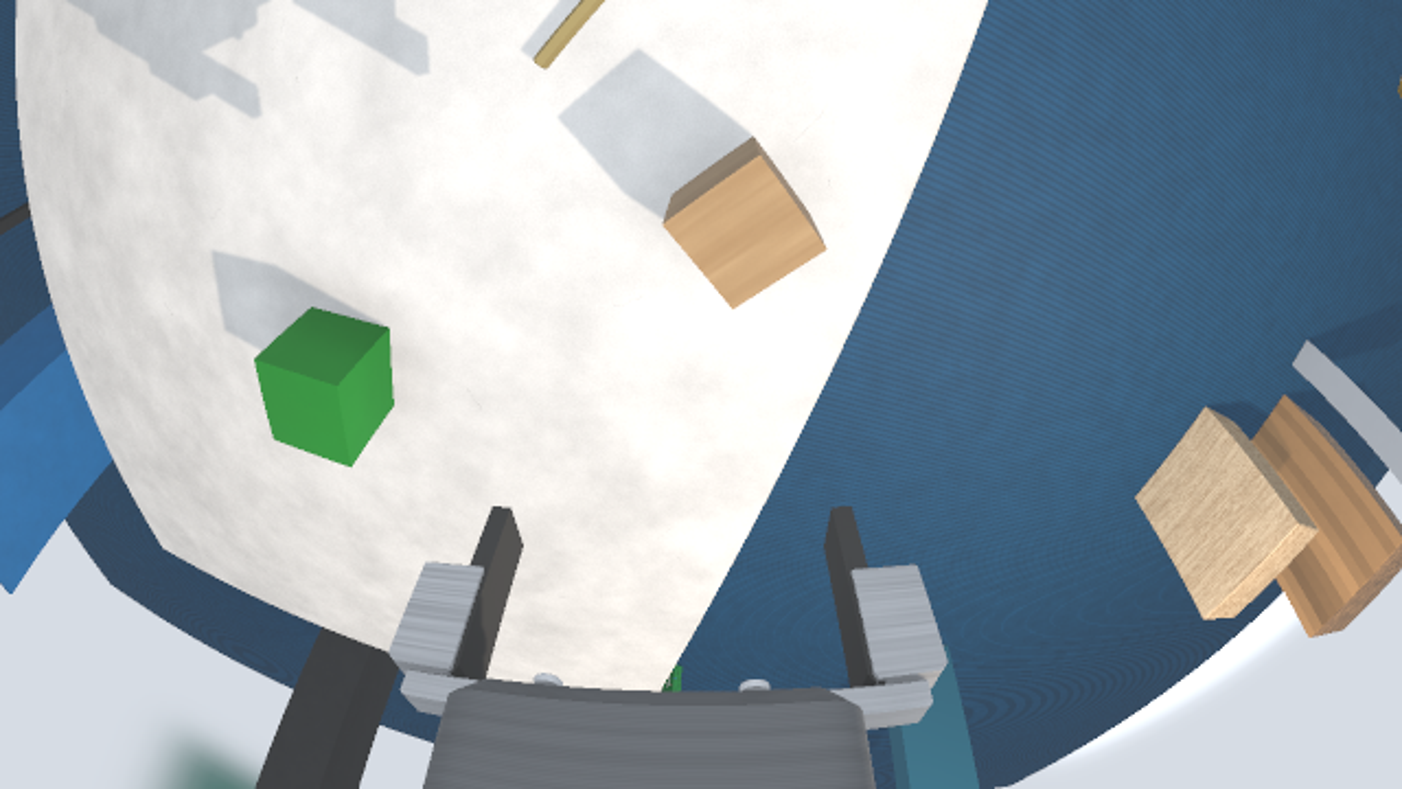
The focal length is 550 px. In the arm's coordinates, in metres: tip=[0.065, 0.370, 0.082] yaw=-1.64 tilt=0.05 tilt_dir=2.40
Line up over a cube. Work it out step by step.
Cube: pixel (743, 224)
Where the gripper would land: (694, 297)
Error right in the picture ≈ 0.019 m
Error up in the picture ≈ 0.046 m
Picture right, in the arm's axes = (cos(yaw), sin(yaw)) = (cos(-1.64), sin(-1.64)) = (-0.069, -0.998)
Picture up, in the arm's axes = (-sin(yaw), cos(yaw)) = (0.998, -0.069)
Move = error right * picture right + error up * picture up = 0.019 * (-0.069, -0.998) + 0.046 * (0.998, -0.069) = (0.045, -0.022) m
New position = tip + move = (0.065, 0.370) + (0.045, -0.022) = (0.110, 0.348) m
Length of the move = sqrt(0.045^2 + (-0.022)^2) = 0.050 m
Already lined up (within 0.02 m)? 0.050 >= 0.02, so no
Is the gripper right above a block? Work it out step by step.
Block: pixel (327, 384)
Where the gripper would land: (694, 297)
Error right in the picture ≈ -0.163 m
Error up in the picture ≈ -0.010 m
Picture right, in the arm's axes = (cos(yaw), sin(yaw)) = (cos(-1.64), sin(-1.64)) = (-0.069, -0.998)
Picture up, in the arm's axes = (-sin(yaw), cos(yaw)) = (0.998, -0.069)
Move = error right * picture right + error up * picture up = -0.163 * (-0.069, -0.998) + (-0.010) * (0.998, -0.069) = (0.001, 0.163) m
New position = tip + move = (0.065, 0.370) + (0.001, 0.163) = (0.066, 0.533) m
Length of the move = sqrt(0.001^2 + 0.163^2) = 0.163 m
Lined up (within 0.02 m)? 0.163 >= 0.02, so no
